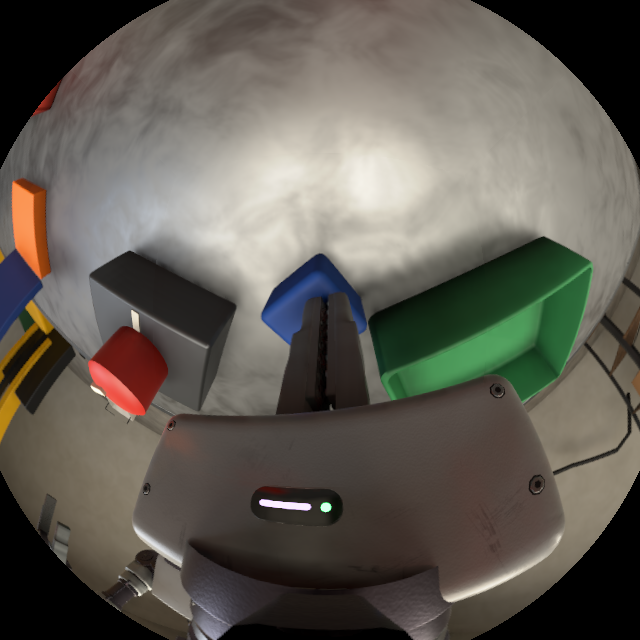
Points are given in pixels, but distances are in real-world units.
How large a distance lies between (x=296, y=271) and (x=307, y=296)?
3.5 centimetres

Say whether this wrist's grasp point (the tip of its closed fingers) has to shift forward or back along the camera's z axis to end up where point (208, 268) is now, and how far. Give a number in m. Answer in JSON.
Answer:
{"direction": "forward", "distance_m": 0.018}

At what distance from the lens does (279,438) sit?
1.73 inches

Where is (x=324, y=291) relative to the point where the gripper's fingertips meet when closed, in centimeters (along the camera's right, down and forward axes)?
(-0.4, 0.0, -2.2)

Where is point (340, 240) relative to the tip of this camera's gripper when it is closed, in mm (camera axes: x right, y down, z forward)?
(8, -42, 4)

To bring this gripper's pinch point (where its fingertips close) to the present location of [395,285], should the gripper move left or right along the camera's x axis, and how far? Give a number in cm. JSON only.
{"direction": "right", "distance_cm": 5.6}

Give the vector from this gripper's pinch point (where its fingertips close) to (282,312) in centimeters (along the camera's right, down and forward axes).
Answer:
(-3.0, 1.2, -1.2)

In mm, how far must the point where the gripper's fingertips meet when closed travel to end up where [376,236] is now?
57

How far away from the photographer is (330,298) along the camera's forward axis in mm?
119

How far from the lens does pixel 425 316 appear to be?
0.466 feet

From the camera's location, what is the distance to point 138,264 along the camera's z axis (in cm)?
14.3

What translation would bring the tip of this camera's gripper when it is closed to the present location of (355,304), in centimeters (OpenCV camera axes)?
(1.7, 0.6, -0.4)

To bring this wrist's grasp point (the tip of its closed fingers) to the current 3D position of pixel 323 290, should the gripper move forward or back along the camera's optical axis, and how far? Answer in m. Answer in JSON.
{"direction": "back", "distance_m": 0.022}

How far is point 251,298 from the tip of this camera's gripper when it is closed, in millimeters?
75

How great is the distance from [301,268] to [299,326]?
1.64 inches

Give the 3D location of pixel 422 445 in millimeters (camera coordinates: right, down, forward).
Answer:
(20, 25, 33)

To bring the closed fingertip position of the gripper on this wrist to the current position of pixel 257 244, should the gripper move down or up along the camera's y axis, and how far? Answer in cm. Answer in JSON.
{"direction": "up", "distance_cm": 4.1}

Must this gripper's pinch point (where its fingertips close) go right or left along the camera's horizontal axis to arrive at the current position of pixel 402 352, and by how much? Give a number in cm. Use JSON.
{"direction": "right", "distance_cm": 4.7}

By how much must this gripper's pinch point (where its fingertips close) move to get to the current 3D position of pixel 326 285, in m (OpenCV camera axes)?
(-0.003, -0.003, -0.023)

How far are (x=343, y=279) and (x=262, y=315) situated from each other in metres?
0.063
